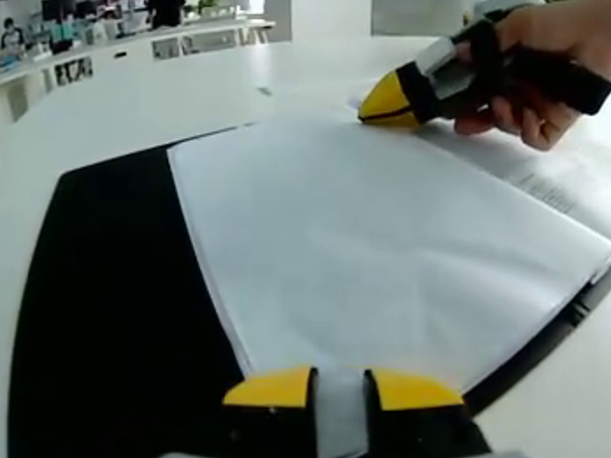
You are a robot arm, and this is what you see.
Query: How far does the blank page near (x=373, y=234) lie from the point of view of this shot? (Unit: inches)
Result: 7 in
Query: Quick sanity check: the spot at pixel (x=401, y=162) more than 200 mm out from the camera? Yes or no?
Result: Yes
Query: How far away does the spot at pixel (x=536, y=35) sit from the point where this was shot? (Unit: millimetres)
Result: 201 mm
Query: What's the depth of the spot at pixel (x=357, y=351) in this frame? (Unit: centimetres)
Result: 13 cm
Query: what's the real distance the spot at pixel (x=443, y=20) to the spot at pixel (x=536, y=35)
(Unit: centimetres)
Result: 321 cm
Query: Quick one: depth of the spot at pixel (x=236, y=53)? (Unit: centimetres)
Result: 83 cm
